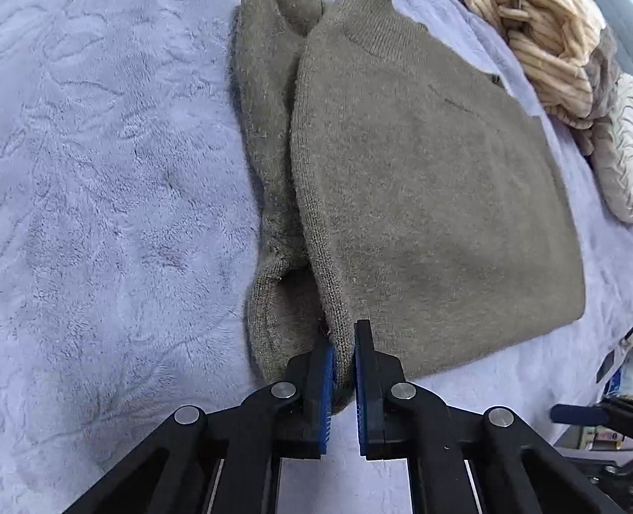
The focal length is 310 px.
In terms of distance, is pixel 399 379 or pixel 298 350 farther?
pixel 298 350

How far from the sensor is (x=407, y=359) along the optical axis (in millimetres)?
157

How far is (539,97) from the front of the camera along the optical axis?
0.350 m

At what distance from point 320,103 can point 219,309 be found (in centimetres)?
11.2

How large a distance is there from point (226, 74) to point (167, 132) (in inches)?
1.83

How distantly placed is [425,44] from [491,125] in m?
0.098

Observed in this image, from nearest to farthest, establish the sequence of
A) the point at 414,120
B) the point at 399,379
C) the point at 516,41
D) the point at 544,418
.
the point at 399,379, the point at 414,120, the point at 544,418, the point at 516,41

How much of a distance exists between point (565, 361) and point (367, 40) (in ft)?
1.333

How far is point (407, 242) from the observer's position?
163mm

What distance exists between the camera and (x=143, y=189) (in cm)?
11.3

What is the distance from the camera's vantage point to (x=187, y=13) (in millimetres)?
124

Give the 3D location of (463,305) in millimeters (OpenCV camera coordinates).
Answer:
(94, 32, 183)

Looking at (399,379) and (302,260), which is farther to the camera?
(302,260)

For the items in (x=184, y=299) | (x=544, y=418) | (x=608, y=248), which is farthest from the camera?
(x=608, y=248)

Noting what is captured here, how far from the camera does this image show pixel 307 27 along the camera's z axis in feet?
0.527

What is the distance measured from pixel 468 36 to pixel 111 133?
39.0cm

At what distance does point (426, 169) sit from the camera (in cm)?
18.4

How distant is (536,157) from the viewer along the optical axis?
0.286m

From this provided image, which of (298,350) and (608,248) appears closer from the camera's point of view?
(298,350)

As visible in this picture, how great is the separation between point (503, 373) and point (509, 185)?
0.165 metres

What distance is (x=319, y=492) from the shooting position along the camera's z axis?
0.126m

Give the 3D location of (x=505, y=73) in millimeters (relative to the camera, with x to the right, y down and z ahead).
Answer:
(262, -261, 323)

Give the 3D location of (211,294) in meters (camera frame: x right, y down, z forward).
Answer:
(-0.044, 0.016, 0.123)
